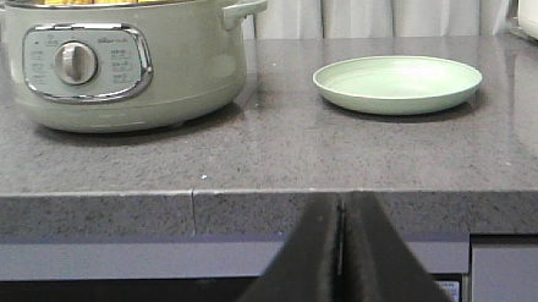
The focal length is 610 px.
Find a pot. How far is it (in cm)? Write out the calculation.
Location: (100, 67)
Endpoints: (127, 4), (132, 130)
Span in pixels = sqrt((132 - 127)**2 + (130 - 4)**2) = 126 px
Physical span ~ 12.3 cm
Distance from the camera = focal length * physical span / span in pixels = 610 * 12.3 / 126 = 59.5 cm
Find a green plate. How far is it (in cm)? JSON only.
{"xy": [383, 86], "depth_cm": 75.1}
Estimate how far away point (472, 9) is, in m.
1.092
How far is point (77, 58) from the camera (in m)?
0.558
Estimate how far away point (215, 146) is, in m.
0.588
